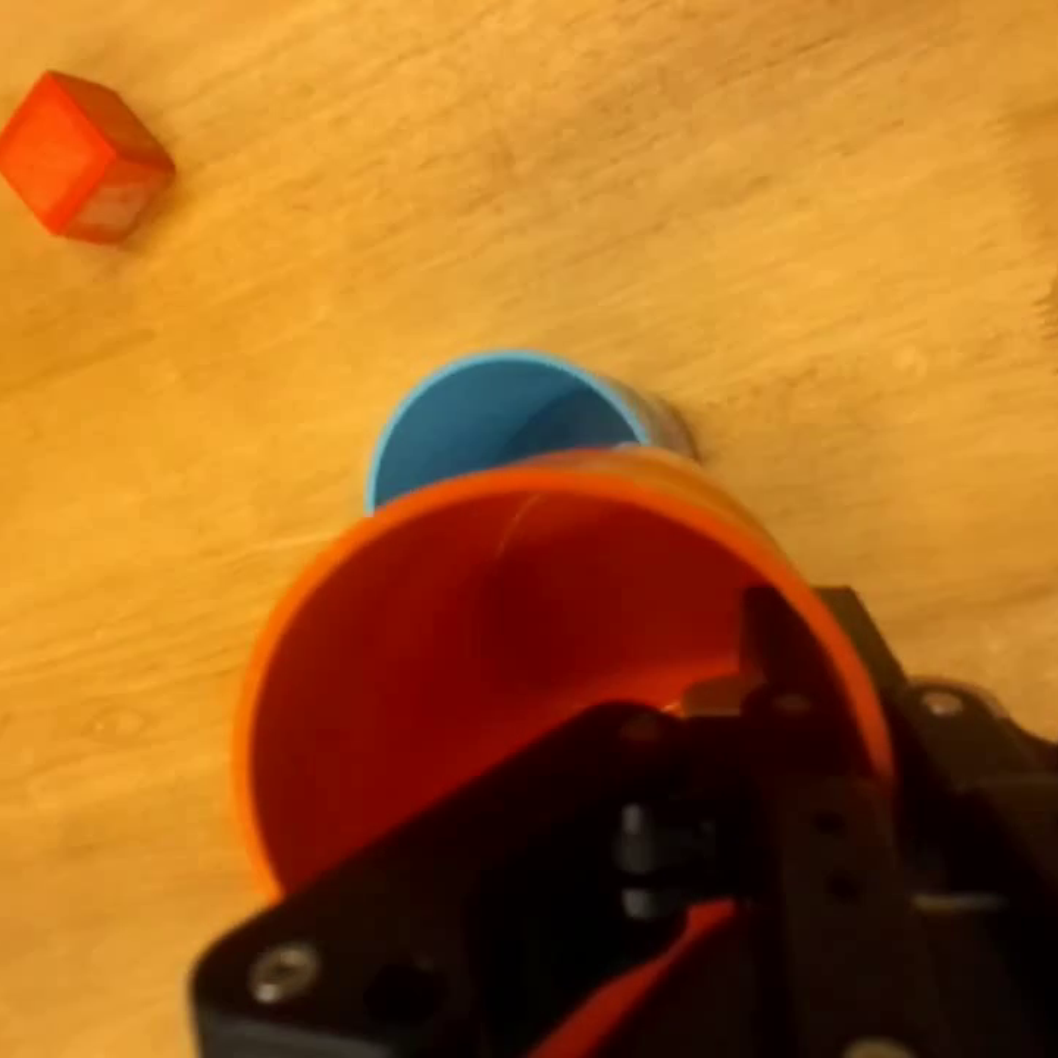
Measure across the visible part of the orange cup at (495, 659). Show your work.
Real size ≈ 7.4 cm
Edges: (239, 709), (818, 598)
Size in the image = √((818 − 239)² + (709 − 598)²) = 590 px
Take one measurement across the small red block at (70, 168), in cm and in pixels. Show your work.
Real size ≈ 4.4 cm
Edges: (31, 208), (129, 110)
Size in the image = √((129 − 31)² + (208 − 110)²) = 139 px
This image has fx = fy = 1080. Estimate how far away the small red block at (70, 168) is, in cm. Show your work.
Depth = focal length × real size ÷ size in the image = 1080 × 4.4 ÷ 139 = 34.2 cm
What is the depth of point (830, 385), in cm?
31.0
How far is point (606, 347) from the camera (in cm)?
32.7
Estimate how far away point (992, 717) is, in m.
0.126
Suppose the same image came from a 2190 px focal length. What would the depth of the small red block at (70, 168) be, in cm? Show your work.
Depth = focal length × real size ÷ size in the image = 2190 × 4.4 ÷ 139 = 69.3 cm
